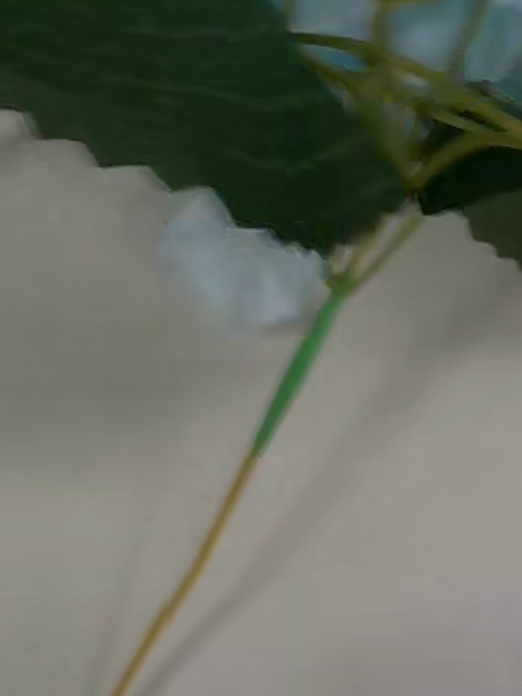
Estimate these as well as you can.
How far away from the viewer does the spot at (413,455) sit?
Approx. 19.0 cm.
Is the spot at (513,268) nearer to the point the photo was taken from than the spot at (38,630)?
Yes.
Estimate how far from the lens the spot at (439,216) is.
Approx. 18.2 cm.
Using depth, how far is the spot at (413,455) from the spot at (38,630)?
Approx. 12.0 cm.
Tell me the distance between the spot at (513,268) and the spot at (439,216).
Approx. 2.2 cm.
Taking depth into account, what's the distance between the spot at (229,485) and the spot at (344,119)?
Approx. 9.9 cm.
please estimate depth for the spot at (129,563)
Approx. 20.6 cm.
